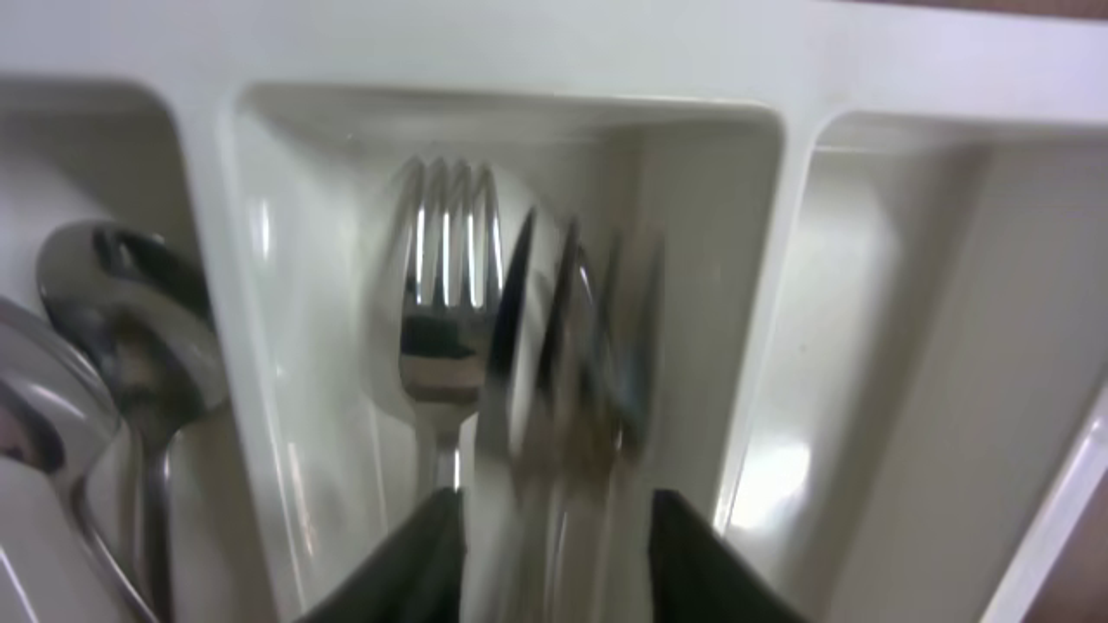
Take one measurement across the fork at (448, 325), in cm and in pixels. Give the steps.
Real span ≈ 2.3 cm
Edge pixels: (402, 323), (492, 327)
Span in pixels = √((492 − 402)² + (327 − 323)²) = 90 px
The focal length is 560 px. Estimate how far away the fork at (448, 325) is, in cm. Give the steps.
Depth = focal length × real span / span in pixels = 560 × 2.3 / 90 = 14.3 cm
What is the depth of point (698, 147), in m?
0.126
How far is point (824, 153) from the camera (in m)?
0.154
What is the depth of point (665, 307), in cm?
14.8
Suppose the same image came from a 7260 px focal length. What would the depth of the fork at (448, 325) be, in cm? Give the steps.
Depth = focal length × real span / span in pixels = 7260 × 2.3 / 90 = 185.5 cm
